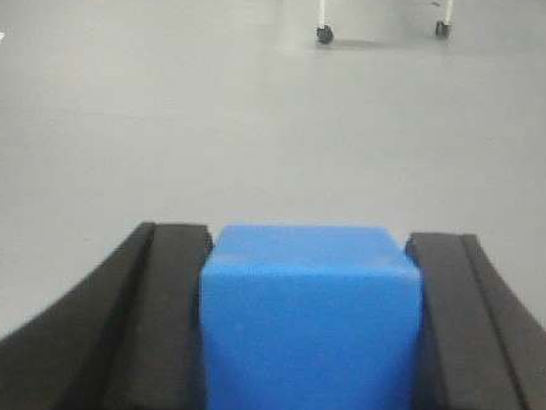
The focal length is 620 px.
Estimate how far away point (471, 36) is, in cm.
217.2
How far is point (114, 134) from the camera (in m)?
1.64
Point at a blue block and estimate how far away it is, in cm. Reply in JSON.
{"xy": [311, 347], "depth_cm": 10.3}
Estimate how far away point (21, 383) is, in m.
0.07
